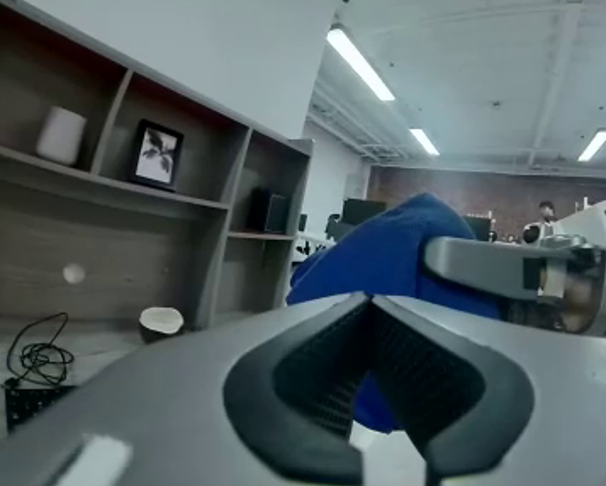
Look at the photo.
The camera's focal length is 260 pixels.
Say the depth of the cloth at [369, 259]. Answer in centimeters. Depth: 15.8 cm.
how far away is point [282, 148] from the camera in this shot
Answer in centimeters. Point [282, 148] sits about 78.2 cm away.
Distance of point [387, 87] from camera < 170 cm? no
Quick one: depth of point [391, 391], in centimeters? 10.3 cm, roughly.
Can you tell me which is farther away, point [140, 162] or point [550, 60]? The more distant is point [550, 60].
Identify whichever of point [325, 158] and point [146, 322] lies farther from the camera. Probably point [325, 158].
